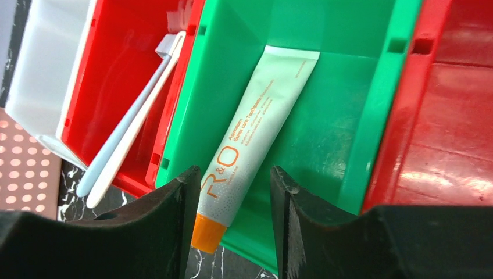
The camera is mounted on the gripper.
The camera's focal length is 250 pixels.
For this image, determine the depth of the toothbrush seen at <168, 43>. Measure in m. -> The camera is 0.253 meters from the toothbrush seen at <168, 43>.
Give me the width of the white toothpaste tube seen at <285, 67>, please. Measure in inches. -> Around 1.3 inches across.
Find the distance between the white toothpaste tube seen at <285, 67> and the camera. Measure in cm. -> That's 20.3 centimeters.
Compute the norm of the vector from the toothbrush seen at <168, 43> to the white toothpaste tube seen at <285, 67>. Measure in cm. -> It comes to 12.7 centimeters.
